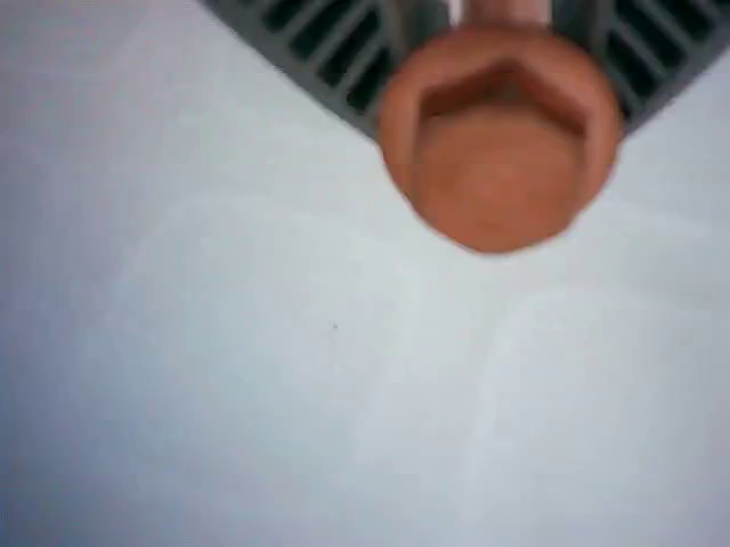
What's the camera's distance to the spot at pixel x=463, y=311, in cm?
approx. 21.9 cm

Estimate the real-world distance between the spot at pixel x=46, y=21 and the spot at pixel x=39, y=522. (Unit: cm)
approx. 23.8 cm

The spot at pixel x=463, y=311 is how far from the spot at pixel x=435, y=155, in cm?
approx. 15.9 cm

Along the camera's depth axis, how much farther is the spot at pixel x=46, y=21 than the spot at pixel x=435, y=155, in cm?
approx. 11.4 cm

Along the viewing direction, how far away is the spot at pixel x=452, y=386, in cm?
approx. 23.2 cm

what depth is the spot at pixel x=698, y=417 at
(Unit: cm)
approx. 23.5 cm

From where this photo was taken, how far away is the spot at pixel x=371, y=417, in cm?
approx. 23.8 cm

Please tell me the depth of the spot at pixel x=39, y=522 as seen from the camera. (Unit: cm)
approx. 26.3 cm

